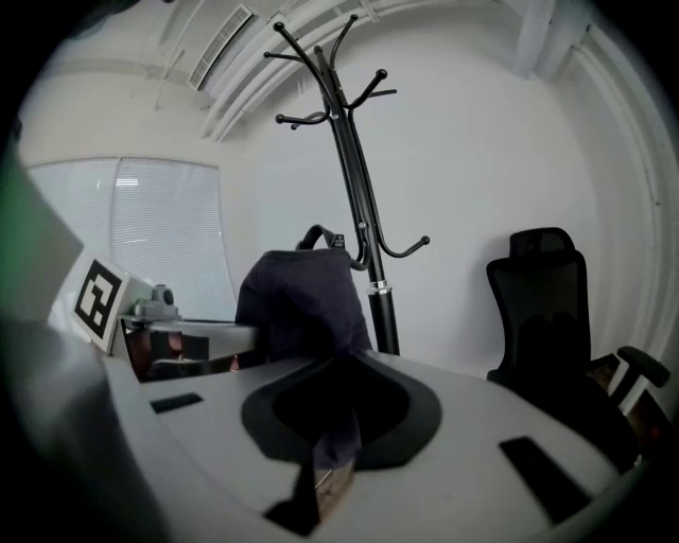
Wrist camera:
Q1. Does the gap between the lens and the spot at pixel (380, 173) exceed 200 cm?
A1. no

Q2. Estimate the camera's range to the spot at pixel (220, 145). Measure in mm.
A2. 1352 mm

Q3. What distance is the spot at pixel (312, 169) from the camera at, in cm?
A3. 106.0 cm

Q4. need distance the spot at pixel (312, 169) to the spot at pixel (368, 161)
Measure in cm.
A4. 44.0 cm

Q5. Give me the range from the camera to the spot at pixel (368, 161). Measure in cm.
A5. 85.5 cm

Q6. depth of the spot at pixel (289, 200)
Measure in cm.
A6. 120.3 cm

